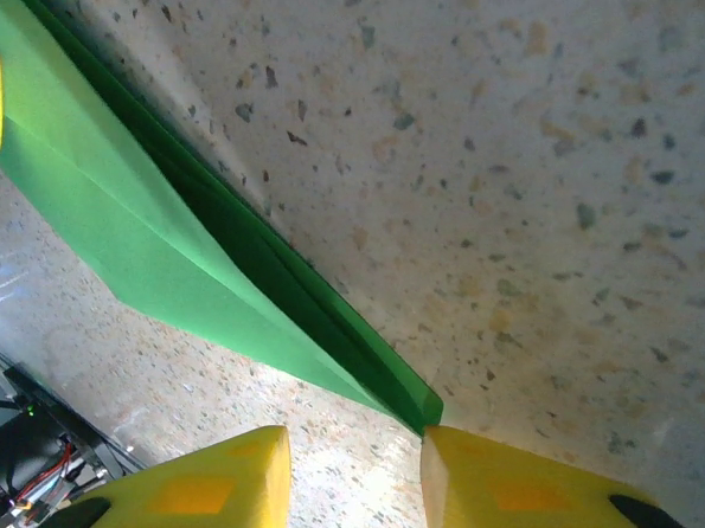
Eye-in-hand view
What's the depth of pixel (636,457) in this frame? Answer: 6.9 cm.
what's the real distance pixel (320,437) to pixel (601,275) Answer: 9.3 cm.
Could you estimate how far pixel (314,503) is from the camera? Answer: 15.8 cm.
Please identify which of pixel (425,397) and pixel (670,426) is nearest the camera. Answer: Pixel (670,426).
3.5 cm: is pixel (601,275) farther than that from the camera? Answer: Yes.
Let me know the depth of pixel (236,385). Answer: 14.5 cm.
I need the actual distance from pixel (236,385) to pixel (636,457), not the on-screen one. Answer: 11.1 cm.
